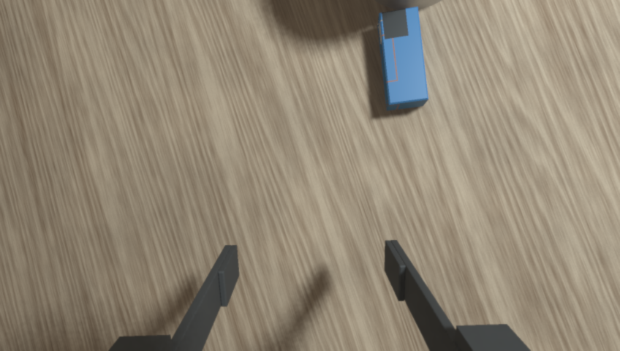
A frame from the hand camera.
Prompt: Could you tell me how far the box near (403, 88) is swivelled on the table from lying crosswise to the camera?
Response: 84°

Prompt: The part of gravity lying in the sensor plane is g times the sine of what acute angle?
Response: 9°

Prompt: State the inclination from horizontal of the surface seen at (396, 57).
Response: 0°

